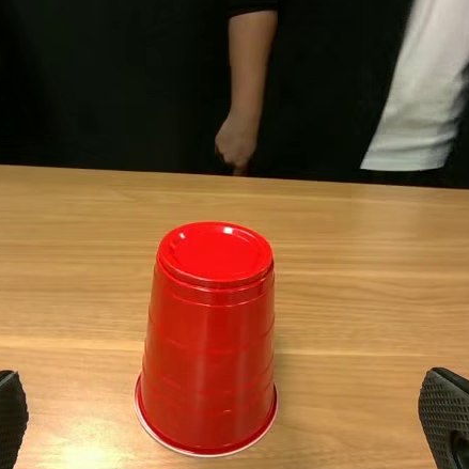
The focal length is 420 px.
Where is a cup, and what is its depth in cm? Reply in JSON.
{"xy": [206, 392], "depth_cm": 22.6}
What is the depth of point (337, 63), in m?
0.619
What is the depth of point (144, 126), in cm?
68.2
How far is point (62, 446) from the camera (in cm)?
24.2
